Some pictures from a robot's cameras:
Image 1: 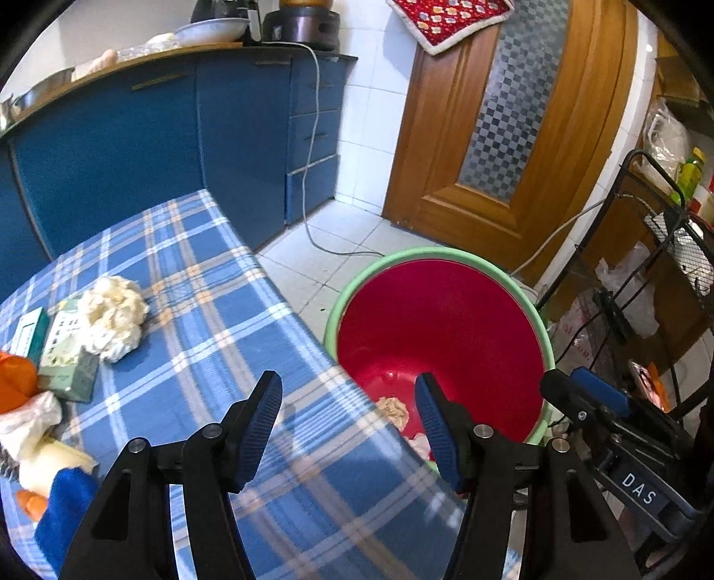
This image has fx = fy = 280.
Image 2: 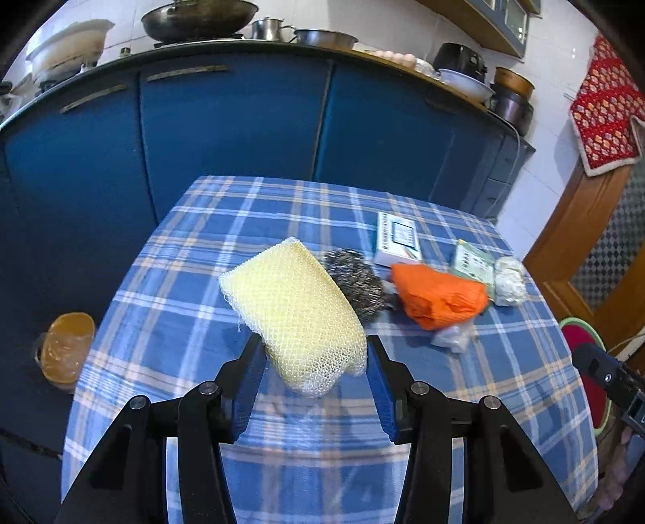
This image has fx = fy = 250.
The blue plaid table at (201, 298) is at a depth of 20 cm.
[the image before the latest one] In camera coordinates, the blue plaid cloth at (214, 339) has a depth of 18 cm.
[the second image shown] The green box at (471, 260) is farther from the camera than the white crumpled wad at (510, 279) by 4 cm.
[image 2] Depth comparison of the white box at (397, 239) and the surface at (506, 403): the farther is the white box at (397, 239).
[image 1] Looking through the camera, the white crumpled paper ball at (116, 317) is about 14 cm away.
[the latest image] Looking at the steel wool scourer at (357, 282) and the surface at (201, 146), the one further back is the surface at (201, 146).
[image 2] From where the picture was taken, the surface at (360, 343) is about 11 cm away.
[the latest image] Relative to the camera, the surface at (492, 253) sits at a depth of 33 cm.
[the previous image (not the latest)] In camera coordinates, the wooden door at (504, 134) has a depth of 79 cm.
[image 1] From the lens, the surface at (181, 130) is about 47 cm away.
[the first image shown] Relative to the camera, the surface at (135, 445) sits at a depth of 6 cm.
